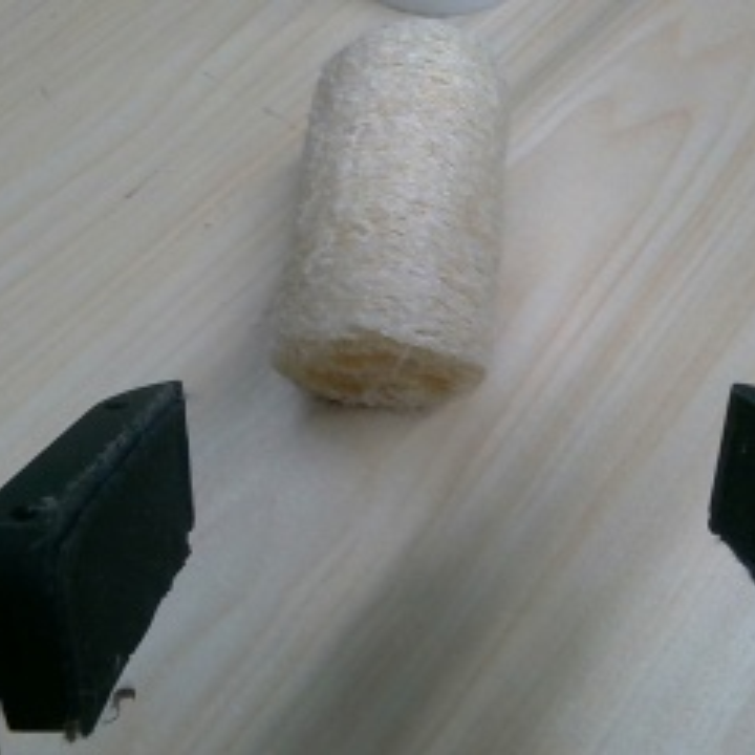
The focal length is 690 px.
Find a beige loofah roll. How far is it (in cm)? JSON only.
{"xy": [385, 297], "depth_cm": 12.8}
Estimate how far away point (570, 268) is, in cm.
18.3
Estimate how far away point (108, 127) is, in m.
0.208
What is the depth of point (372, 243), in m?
0.133
